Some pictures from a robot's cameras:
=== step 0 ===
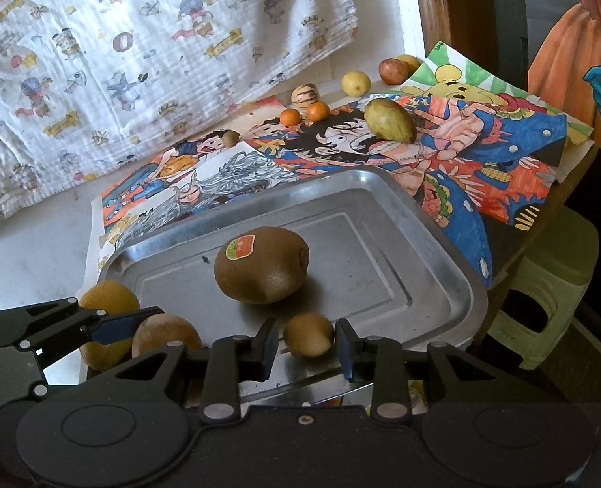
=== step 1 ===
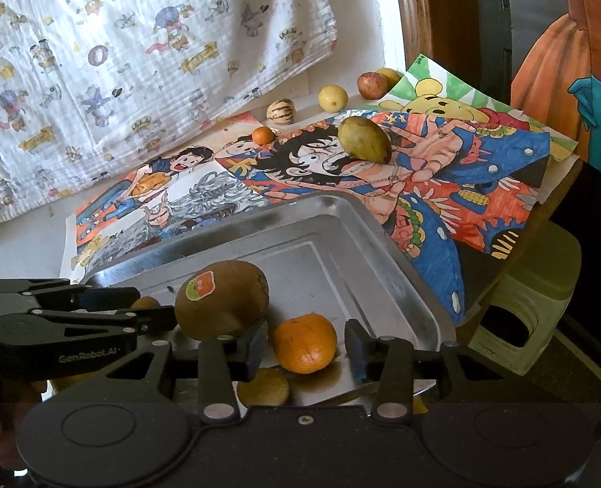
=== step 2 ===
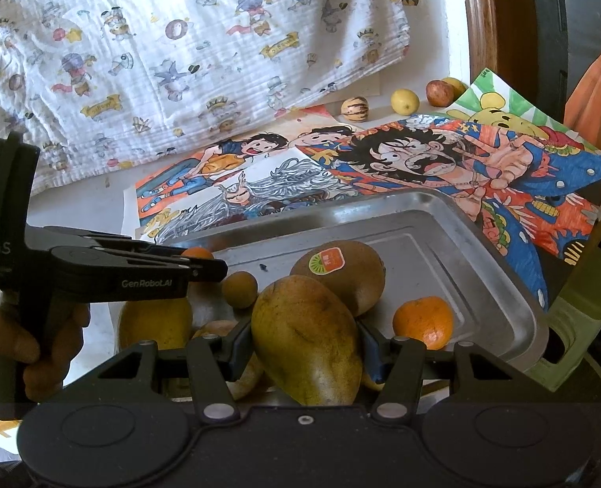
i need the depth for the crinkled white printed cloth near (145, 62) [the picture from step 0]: 364 millimeters.
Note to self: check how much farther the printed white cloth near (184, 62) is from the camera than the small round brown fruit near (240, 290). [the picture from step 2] 164 millimeters.
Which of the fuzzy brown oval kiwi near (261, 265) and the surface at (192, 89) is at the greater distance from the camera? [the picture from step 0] The surface at (192, 89).
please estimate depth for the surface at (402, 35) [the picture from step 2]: 469 millimeters.
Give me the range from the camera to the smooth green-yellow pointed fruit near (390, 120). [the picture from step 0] 328 millimeters.
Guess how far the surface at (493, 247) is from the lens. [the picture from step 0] 192 millimeters.
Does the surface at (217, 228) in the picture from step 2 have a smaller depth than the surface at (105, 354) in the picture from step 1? No.
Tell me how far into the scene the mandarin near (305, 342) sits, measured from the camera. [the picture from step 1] 150 millimeters.
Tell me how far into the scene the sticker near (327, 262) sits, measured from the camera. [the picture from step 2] 174 millimeters.
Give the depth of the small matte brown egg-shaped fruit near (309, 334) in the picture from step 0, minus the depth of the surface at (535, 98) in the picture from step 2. -408 millimeters.
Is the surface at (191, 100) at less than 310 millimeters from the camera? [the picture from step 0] No.
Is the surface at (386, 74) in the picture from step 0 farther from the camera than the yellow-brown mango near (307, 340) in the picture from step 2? Yes.
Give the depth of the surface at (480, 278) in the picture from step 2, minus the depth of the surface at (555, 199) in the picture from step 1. -55 millimeters.
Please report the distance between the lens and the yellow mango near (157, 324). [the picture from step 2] 172 millimeters.
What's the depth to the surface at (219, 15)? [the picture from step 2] 349 millimeters.
